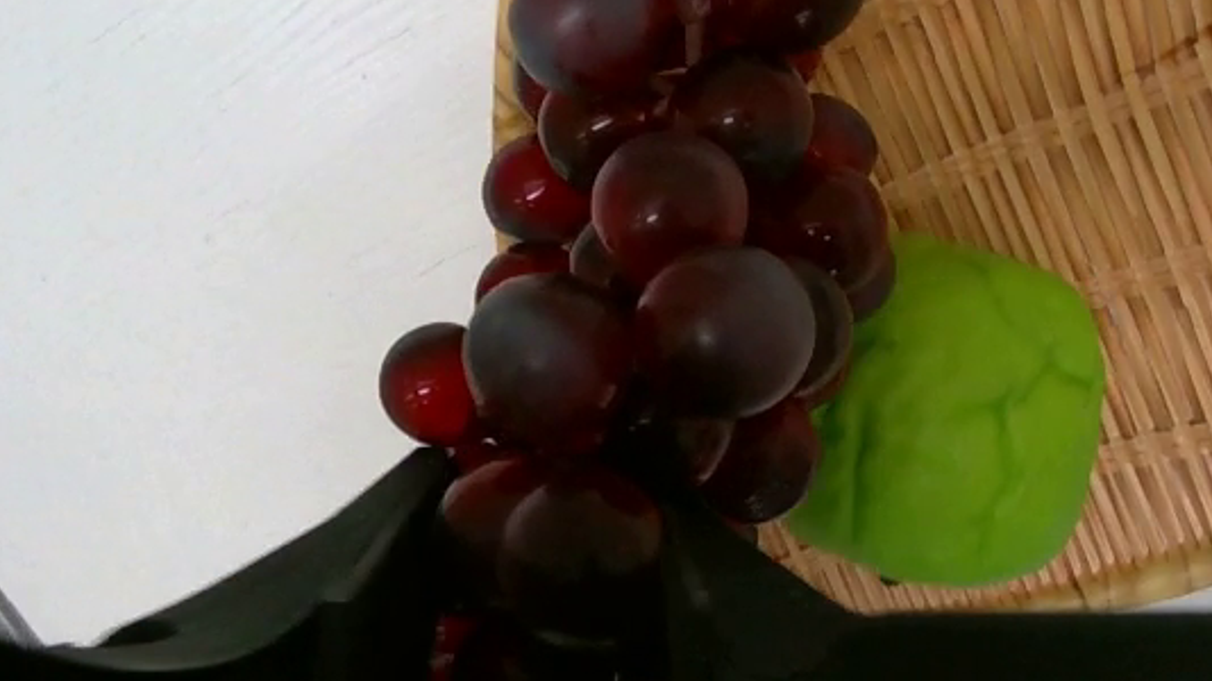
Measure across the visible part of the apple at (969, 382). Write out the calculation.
Real span ≈ 6.5 cm
Edges: (909, 582), (1007, 256)
Apparent span = √((1007 - 909)² + (582 - 256)²) = 340 px
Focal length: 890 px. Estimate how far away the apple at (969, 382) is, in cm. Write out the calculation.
Depth = focal length · real span / apparent span = 890 · 6.5 / 340 = 17.0 cm
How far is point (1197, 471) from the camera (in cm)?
19.2
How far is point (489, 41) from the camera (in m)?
0.214
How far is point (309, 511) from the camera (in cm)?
29.7
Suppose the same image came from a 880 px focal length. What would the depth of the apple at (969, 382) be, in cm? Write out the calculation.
Depth = focal length · real span / apparent span = 880 · 6.5 / 340 = 16.8 cm
